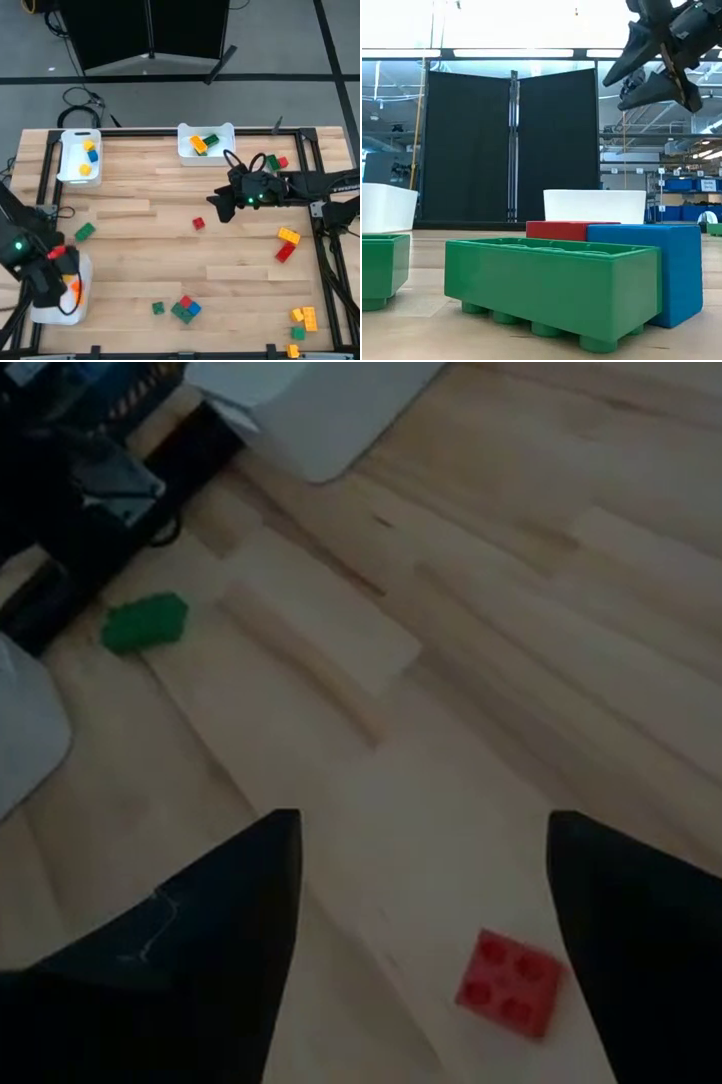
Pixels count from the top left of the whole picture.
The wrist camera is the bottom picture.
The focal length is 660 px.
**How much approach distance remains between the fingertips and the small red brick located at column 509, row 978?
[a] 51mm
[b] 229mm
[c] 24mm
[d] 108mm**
[d] 108mm

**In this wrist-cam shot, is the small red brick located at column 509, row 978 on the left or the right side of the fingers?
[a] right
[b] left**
[a] right

